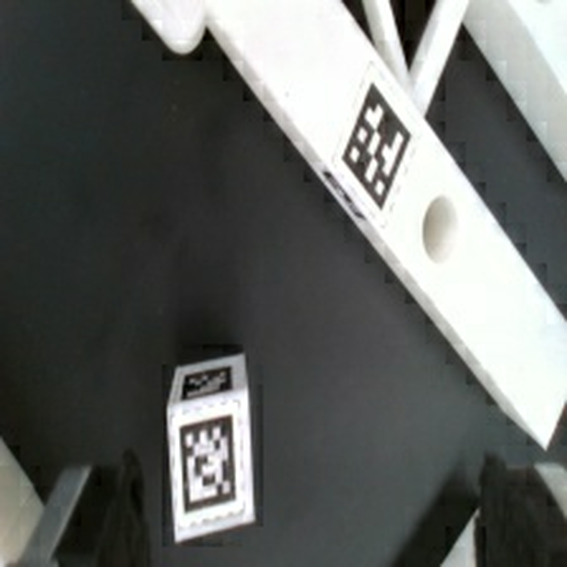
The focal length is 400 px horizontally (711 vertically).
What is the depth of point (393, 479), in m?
0.199
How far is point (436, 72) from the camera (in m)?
0.162
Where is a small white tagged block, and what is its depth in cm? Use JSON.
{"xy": [208, 403], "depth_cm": 15.1}
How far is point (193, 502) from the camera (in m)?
0.153
